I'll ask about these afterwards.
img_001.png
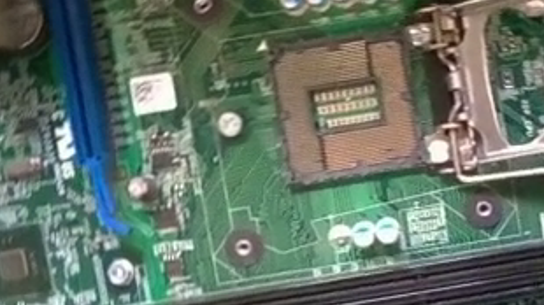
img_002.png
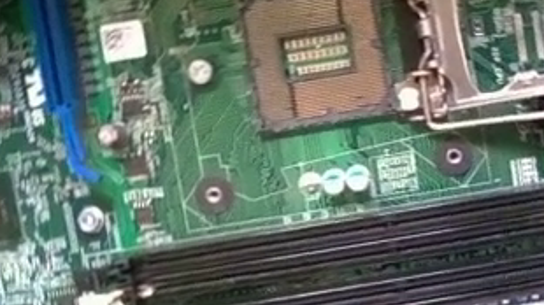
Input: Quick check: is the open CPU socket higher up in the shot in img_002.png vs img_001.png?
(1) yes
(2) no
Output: (1) yes
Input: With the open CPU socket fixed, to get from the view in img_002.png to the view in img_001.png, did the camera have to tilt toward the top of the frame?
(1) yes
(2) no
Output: (1) yes
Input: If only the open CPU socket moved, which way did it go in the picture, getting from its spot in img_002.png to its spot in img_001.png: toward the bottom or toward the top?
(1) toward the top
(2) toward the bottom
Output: (2) toward the bottom
